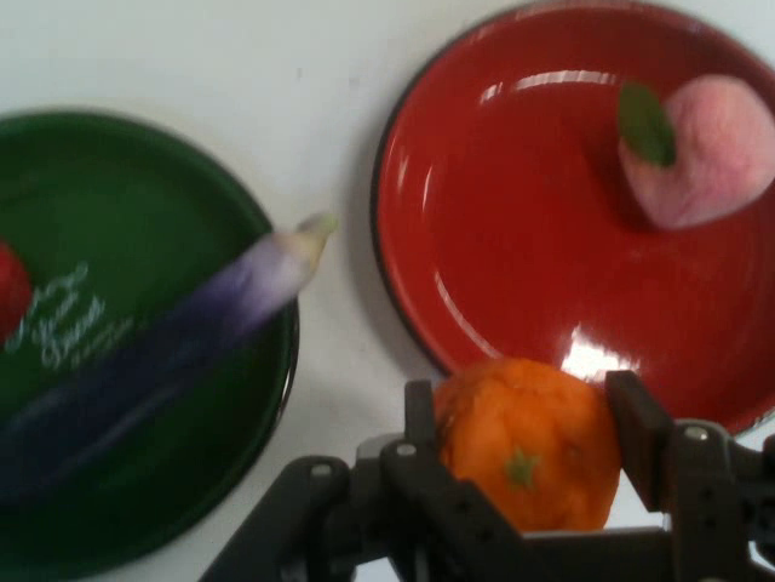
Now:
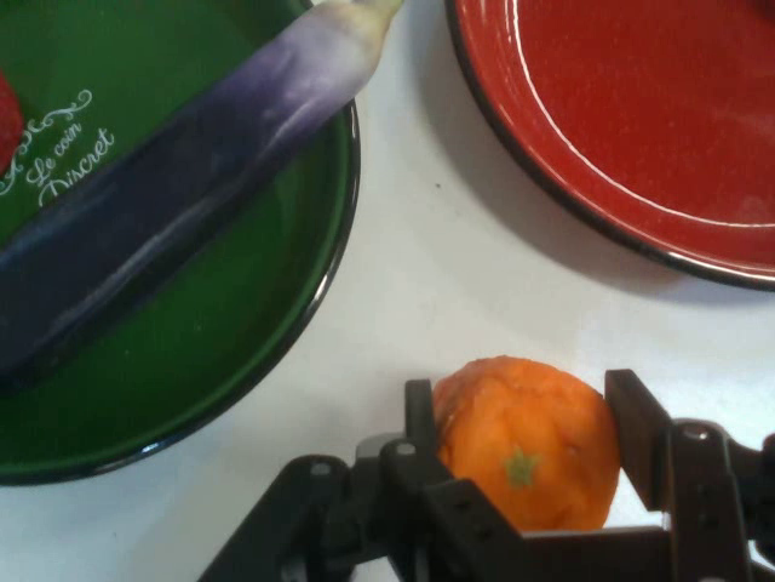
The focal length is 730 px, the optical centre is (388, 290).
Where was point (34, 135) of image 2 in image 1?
[39, 300]
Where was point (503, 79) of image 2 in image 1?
[412, 275]
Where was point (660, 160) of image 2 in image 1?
[530, 339]
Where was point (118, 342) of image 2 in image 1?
[101, 475]
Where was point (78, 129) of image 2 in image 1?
[75, 296]
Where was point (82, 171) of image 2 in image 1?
[78, 334]
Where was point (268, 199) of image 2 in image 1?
[226, 361]
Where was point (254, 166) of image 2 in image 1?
[216, 357]
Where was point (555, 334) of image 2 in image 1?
hidden
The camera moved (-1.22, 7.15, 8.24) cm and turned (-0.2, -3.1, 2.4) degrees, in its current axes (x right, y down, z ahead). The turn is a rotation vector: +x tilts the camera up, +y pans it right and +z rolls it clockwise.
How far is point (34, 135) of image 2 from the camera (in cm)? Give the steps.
In image 1: (39, 300)
Lens distortion: small
With the camera's turn undone = (39, 300) rotated by (0.2, 3.1, -2.4) degrees = (87, 311)
Disparity in y = 311 − 135 = 176 px
Pixels from centre = 311 − 290 = 21 px
Depth = (focal length × move down − pixels from centre × move ahead) / disparity = (730 × 7.15 − 21 × 8.24) / 176 = (5219.5 − 173.04) / 176 = 5046.46 / 176 = 28.7 cm
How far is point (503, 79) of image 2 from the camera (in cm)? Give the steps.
In image 1: (412, 275)
Lens distortion: small
With the camera's turn undone = (412, 275) rotated by (0.2, 3.1, -2.4) degrees = (451, 271)
Disparity in y = 271 − 79 = 192 px
Pixels from centre = 271 − 290 = -19 px
Depth = (focal length × move down − pixels from centre × move ahead) / disparity = (730 × 7.15 − (-19) × 8.24) / 192 = (5219.5 − (-156.56)) / 192 = 5376.06 / 192 = 28.0 cm
